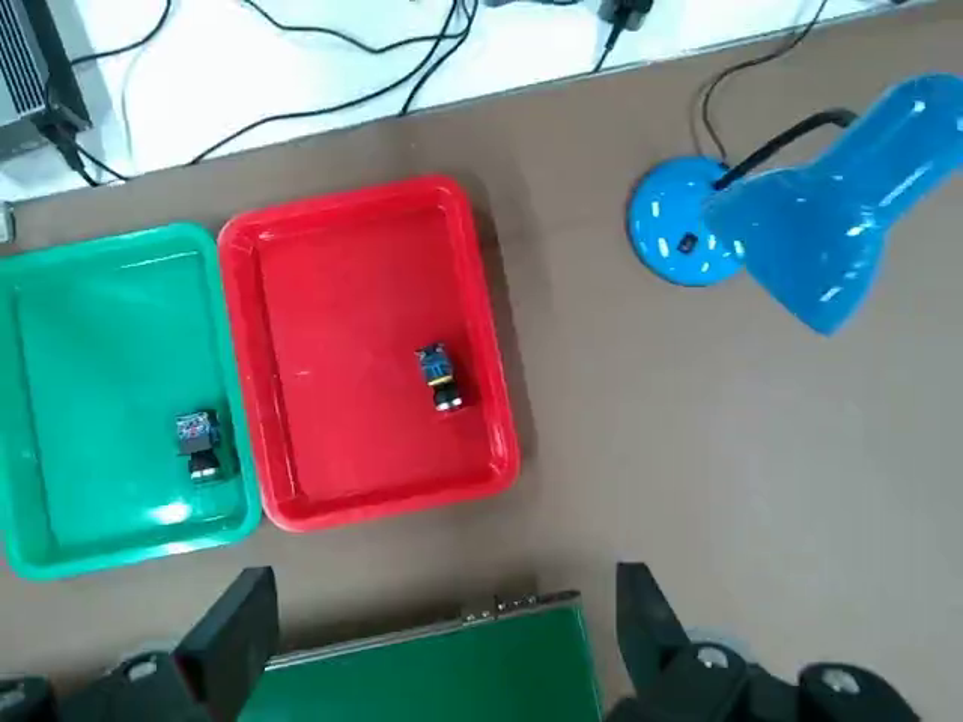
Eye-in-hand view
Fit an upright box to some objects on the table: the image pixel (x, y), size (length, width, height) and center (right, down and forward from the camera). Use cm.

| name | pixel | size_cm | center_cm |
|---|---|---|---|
| red plastic tray | [331, 300] | [32.7, 26.1, 3.2] | [-11.6, -0.8, 60.5] |

